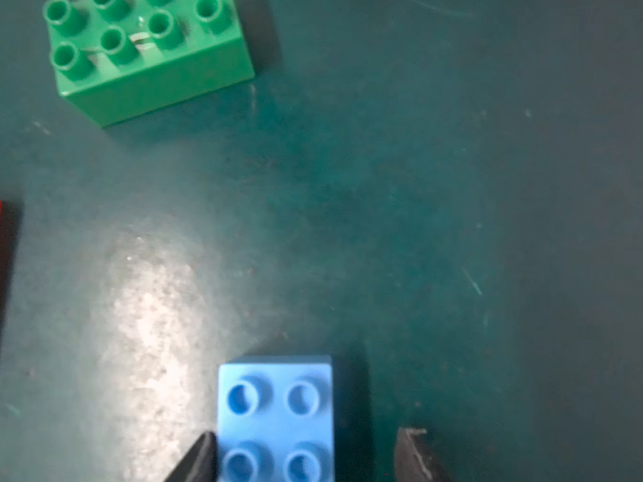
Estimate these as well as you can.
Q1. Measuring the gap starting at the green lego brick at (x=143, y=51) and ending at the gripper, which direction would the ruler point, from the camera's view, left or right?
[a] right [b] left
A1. a

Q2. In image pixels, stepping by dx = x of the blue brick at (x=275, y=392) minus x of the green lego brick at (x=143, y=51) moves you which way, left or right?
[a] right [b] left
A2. a

